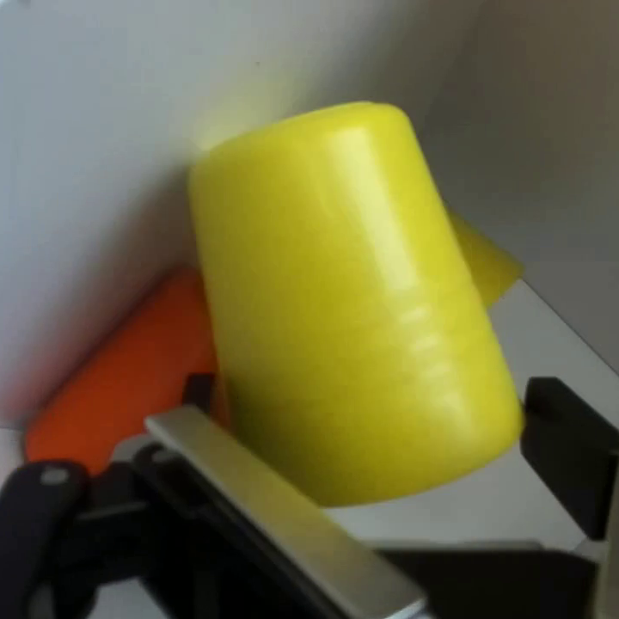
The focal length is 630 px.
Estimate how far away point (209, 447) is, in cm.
11.0
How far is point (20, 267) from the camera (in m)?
0.136
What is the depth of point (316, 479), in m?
0.137
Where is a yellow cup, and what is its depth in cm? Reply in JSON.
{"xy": [346, 300], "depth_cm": 13.2}
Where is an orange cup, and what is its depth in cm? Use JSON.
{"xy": [126, 379], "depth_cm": 18.8}
